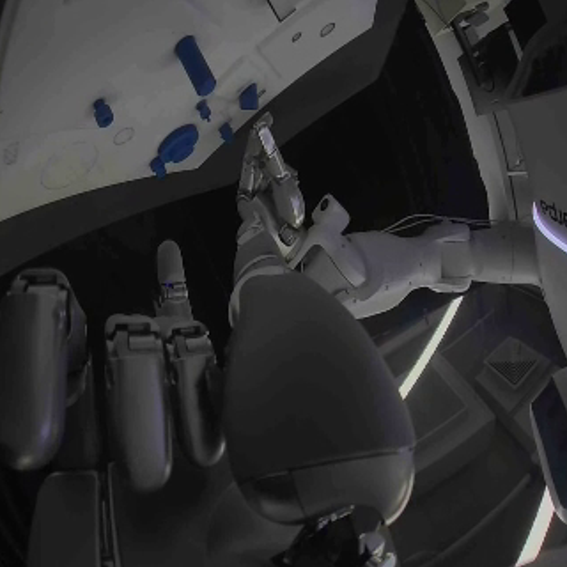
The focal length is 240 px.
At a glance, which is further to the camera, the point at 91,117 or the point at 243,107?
the point at 243,107

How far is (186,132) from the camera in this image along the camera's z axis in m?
0.269

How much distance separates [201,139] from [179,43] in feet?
0.726

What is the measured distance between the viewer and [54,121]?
9.6cm

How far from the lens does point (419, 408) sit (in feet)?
8.109

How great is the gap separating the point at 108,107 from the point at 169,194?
0.377 metres

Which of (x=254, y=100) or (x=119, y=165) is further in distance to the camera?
(x=254, y=100)

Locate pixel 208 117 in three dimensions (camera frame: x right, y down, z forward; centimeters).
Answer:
(-8.7, -16.8, 26.1)

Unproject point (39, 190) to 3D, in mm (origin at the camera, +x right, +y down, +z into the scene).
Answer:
(-230, -78, 142)

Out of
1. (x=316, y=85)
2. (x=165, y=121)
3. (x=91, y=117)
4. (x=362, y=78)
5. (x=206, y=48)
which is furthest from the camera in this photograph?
(x=362, y=78)

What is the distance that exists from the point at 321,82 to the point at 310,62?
138 millimetres

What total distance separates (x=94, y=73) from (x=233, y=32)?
5.12 inches

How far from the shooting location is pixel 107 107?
120 mm

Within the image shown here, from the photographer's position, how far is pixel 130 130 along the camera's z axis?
187mm

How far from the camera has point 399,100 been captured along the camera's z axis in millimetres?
1294

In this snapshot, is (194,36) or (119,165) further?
(119,165)

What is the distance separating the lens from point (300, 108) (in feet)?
1.747

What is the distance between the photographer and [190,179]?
48.8 cm

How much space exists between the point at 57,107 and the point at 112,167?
0.146 meters

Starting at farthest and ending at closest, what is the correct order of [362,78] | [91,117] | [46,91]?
[362,78], [91,117], [46,91]

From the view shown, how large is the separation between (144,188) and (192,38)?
0.284 metres

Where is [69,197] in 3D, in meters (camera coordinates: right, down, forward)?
(-0.252, -0.089, 0.203)

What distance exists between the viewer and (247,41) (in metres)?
0.195
